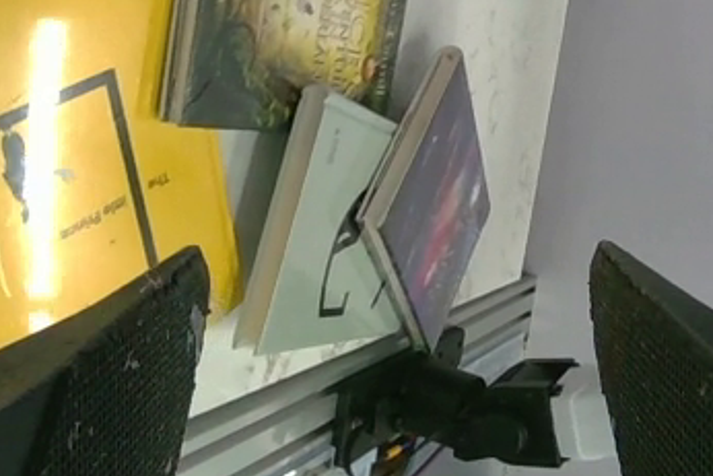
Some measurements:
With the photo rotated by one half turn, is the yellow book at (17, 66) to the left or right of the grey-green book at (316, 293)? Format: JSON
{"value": "right"}
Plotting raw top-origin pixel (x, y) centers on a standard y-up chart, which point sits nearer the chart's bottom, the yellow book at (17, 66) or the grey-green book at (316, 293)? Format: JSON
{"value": "the yellow book"}
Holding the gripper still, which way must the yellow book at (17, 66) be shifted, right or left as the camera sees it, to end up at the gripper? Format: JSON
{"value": "right"}
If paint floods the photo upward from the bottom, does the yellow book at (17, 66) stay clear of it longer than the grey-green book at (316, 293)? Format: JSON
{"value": "yes"}
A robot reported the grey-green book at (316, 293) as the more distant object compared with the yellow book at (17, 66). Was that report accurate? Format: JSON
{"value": "yes"}
